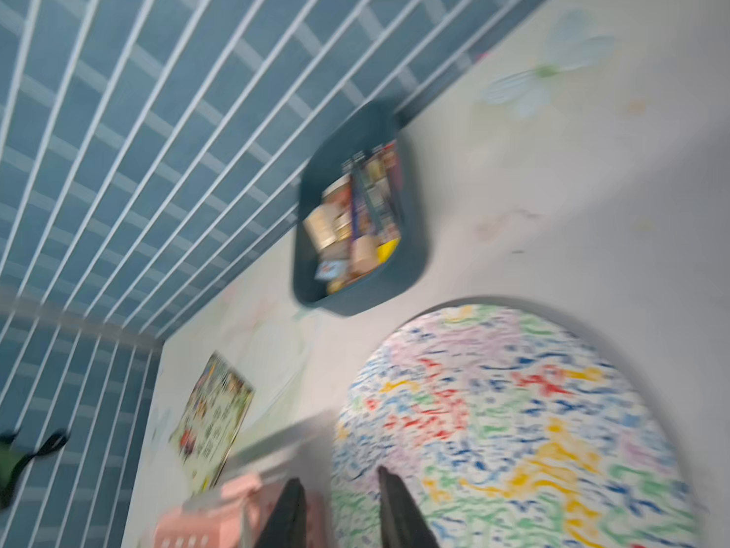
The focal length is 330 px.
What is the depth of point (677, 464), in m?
0.182
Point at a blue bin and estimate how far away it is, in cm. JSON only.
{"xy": [371, 128], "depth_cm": 44.1}
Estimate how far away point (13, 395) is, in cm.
66.9
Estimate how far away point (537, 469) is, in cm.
21.5
